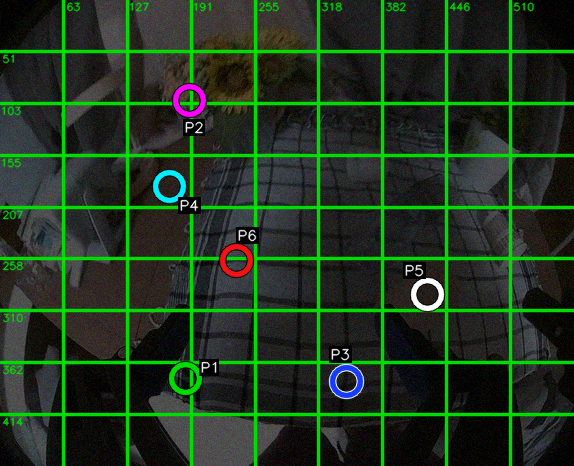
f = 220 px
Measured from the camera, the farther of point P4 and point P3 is point P4.
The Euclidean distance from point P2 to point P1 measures 39 cm.
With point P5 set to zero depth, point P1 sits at 6 cm.
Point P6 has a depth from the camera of 32 cm.
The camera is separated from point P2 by 25 cm.
